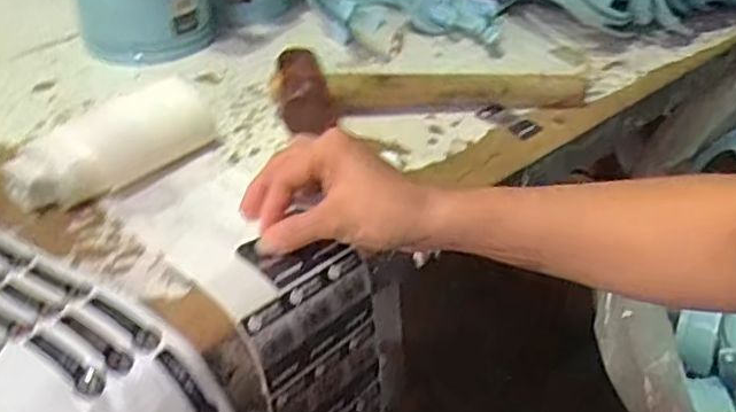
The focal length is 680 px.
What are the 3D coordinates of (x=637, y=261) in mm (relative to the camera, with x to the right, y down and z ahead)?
(160, 33, 406)

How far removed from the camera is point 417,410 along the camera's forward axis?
1.037m

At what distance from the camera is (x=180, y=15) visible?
2.207 feet

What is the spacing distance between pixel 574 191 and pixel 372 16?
33.2cm

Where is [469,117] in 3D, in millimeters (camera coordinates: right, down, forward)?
(89, -78, 603)

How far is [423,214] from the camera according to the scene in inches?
16.42

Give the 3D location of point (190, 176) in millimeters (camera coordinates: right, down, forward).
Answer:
(-135, -23, 516)

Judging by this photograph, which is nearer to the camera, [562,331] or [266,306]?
[266,306]

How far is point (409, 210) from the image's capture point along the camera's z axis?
0.419m

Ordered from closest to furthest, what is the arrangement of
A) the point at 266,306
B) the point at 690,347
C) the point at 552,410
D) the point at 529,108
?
the point at 266,306, the point at 529,108, the point at 690,347, the point at 552,410

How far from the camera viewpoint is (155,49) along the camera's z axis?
0.690 metres

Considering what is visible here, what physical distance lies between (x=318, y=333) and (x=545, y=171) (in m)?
0.275

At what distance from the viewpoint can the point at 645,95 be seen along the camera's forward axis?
2.315 ft

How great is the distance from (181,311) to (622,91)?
484mm

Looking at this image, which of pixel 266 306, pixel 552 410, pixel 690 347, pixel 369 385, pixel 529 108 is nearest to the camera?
pixel 266 306

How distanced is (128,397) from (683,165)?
2.453 ft

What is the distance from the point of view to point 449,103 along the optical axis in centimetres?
60.5

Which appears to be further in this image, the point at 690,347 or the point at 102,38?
the point at 690,347

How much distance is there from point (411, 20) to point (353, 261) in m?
0.386

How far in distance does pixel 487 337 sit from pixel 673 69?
0.490 meters

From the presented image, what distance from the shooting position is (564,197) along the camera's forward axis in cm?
42.6

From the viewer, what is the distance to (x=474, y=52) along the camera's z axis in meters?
0.726
